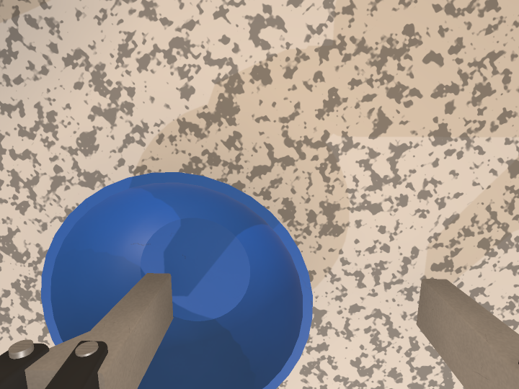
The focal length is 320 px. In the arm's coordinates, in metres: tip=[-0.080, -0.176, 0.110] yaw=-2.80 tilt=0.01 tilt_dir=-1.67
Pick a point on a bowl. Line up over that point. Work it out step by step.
Bowl: at (210, 266)
Where the gripper would land: (291, 284)
Error right in the picture ≈ -0.032 m
Error up in the picture ≈ 0.008 m
Picture right, in the arm's axes = (cos(yaw), sin(yaw)) = (cos(-2.80), sin(-2.80)) = (-0.942, -0.335)
Picture up, in the arm's axes = (-sin(yaw), cos(yaw)) = (0.335, -0.942)
Move = error right × picture right + error up × picture up = -0.032 × (-0.942, -0.335) + 0.008 × (0.335, -0.942) = (0.033, 0.003) m
New position = tip + move = (-0.080, -0.176) + (0.033, 0.003) = (-0.047, -0.173) m
Distance to move = √(0.033² + 0.003²) = 0.033 m
Lined up to begin with (within 0.02 m)? 0.033 ≥ 0.02, so no
